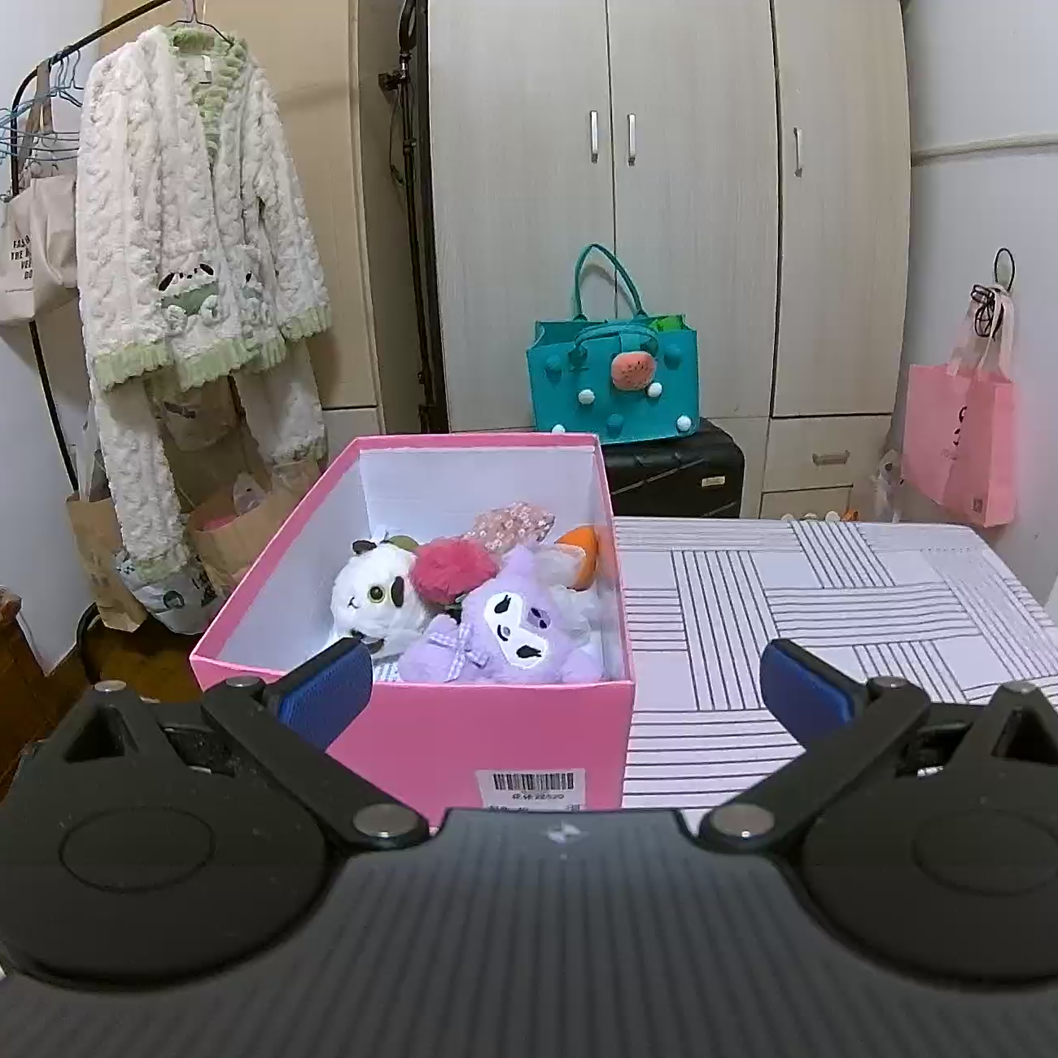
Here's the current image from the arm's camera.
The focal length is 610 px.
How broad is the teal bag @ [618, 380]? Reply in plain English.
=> The breadth of the teal bag @ [618, 380] is about 28.7cm.
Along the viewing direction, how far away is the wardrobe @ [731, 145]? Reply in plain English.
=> From the viewpoint of this photo, the wardrobe @ [731, 145] is 102.6cm away.
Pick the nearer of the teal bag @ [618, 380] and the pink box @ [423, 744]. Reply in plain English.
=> Of the teal bag @ [618, 380] and the pink box @ [423, 744], the shallower in depth is the pink box.
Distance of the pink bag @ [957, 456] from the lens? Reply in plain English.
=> The estimated depth of the pink bag @ [957, 456] from the camera is 97.0cm.
